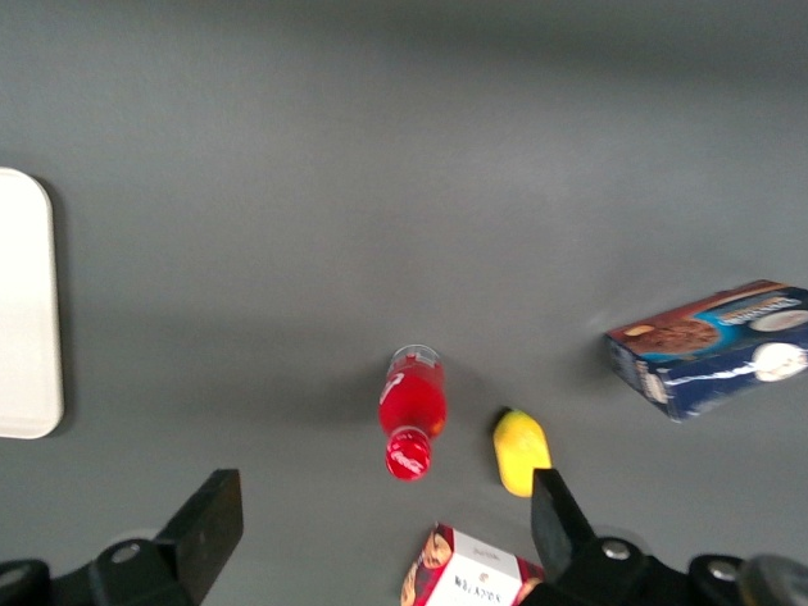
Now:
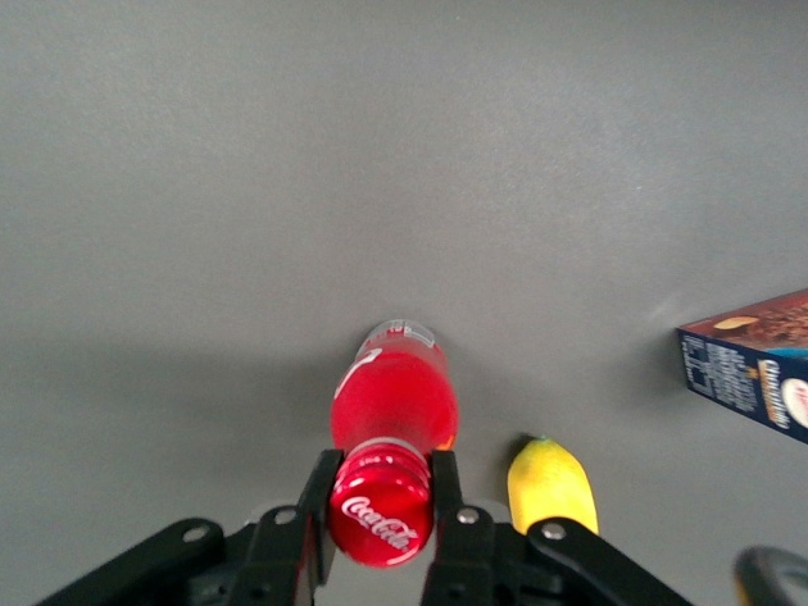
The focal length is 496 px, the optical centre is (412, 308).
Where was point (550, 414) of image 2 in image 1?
[521, 393]
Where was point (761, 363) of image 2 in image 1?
[638, 362]
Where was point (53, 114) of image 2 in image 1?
[184, 218]
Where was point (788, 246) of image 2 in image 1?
[682, 273]
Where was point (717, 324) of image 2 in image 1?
[628, 332]
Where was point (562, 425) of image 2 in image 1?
[529, 401]
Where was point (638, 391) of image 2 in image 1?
[580, 375]
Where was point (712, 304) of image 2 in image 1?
[631, 314]
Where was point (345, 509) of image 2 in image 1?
[392, 457]
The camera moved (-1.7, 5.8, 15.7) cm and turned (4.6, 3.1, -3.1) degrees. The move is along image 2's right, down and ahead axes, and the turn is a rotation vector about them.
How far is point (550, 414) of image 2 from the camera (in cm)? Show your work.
In image 1: (521, 393)
Lens distortion: small
Corrected for the turn = (521, 393) rotated by (-4.6, -3.1, 3.1) degrees = (489, 439)
Disparity in x = 489 - 550 = -61 px
Pixels from centre = 489 - 412 = 77 px
Depth = (focal length * move right - pixels from centre * move ahead) / disparity = (496 * (-1.7) - 77 * 15.7) / (-61) = (-843.2 - 1208.9) / (-61) = -2052.1 / (-61) = 33.6 cm
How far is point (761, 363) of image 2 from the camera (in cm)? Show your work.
In image 1: (638, 362)
Lens distortion: small
Corrected for the turn = (638, 362) rotated by (-4.6, -3.1, 3.1) degrees = (605, 412)
Disparity in x = 605 - 761 = -156 px
Pixels from centre = 605 - 412 = 193 px
Depth = (focal length * move right - pixels from centre * move ahead) / disparity = (496 * (-1.7) - 193 * 15.7) / (-156) = (-843.2 - 3030.1) / (-156) = -3873.3 / (-156) = 24.8 cm
